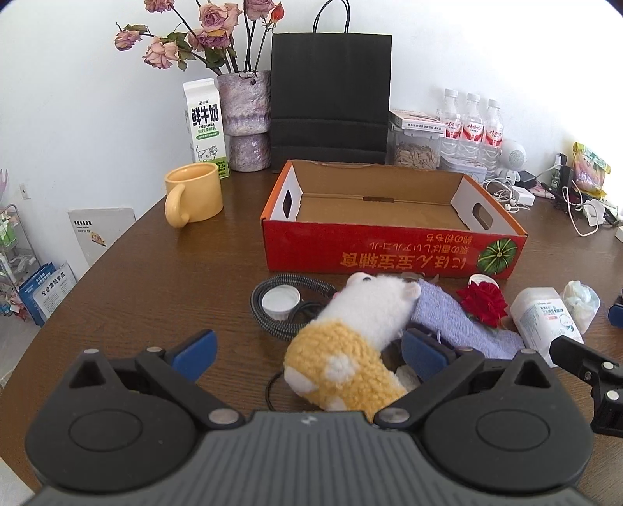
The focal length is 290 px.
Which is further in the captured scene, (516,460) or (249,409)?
(249,409)

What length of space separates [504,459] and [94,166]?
3.841 feet

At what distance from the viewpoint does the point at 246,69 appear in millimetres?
509

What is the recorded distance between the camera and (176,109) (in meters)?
0.674

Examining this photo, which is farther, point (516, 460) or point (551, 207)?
point (551, 207)

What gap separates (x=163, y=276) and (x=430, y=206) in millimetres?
457

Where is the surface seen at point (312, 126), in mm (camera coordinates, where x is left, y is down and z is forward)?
(-5, -287, 577)

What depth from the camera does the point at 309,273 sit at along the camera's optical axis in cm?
34.5

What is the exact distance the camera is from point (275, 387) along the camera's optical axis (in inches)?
8.81

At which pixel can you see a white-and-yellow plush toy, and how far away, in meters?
[351, 335], 0.187 meters

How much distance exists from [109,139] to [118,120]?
83mm

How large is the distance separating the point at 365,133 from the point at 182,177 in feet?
1.241

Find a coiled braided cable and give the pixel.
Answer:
[260,316]

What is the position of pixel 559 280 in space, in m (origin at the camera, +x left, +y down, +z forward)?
(-0.385, 0.030, 0.325)

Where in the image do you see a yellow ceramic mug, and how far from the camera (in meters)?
[194, 195], 0.428 meters

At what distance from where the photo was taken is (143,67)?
0.597 metres

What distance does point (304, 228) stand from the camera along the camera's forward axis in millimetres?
306

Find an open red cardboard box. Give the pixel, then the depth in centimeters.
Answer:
(389, 249), 31.4 centimeters

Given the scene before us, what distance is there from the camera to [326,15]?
0.494 meters

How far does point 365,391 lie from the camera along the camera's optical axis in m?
0.165

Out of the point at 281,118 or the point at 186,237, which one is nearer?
the point at 186,237

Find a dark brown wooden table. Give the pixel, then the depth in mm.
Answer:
[136,273], 347 mm
